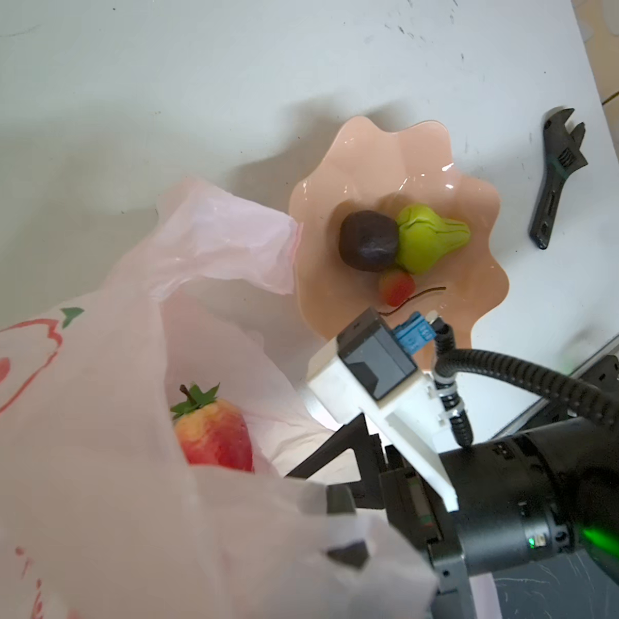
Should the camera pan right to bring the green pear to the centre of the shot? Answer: yes
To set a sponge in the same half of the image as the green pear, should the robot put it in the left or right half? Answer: right
